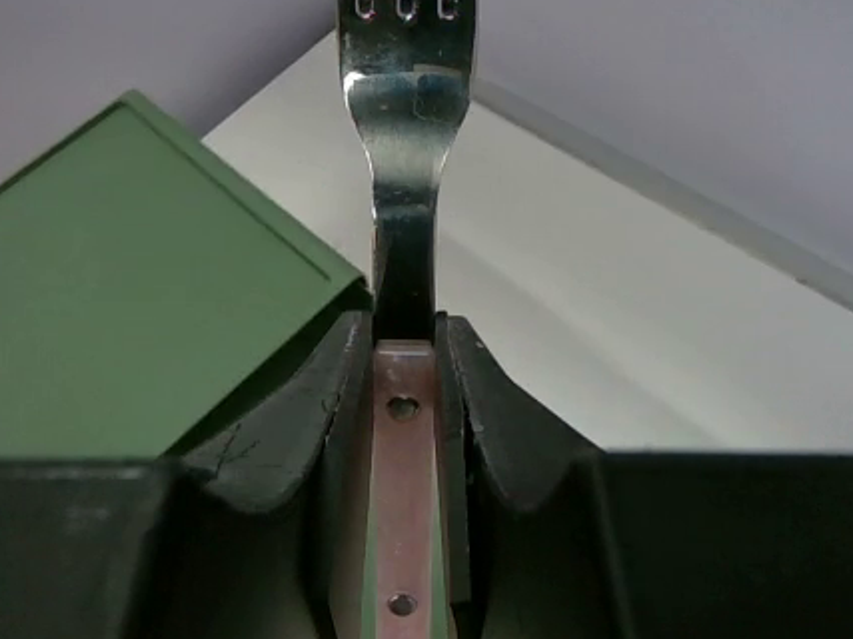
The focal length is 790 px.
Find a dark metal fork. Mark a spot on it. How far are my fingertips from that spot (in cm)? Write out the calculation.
Where the fingertips would meet: at (402, 330), depth ≈ 14.9 cm
Dark metal fork: at (406, 44), depth ≈ 13.5 cm
Forward = object depth - fingertip depth = 13.5 - 14.9 = -1.4 cm
Right of the fingertips ≈ 0.1 cm
Down from the fingertips ≈ -5.1 cm
Straight-line distance = sqrt(forward^2 + right^2 + down^2) = sqrt((-1.4)^2 + 0.1^2 + (-5.1)^2) = 5.3 cm
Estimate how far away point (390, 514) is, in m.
0.14
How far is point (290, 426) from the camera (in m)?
0.09
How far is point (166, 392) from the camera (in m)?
0.35
